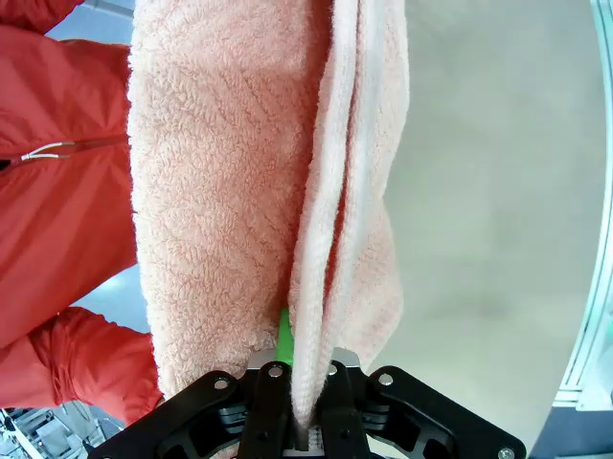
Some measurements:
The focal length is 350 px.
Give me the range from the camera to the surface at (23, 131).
28.9 centimeters
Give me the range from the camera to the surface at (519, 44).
37.7 centimeters
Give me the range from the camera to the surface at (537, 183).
41.2 centimeters
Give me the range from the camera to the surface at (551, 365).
44.1 centimeters
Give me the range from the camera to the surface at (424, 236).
49.2 centimeters
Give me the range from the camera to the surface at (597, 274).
50.2 centimeters
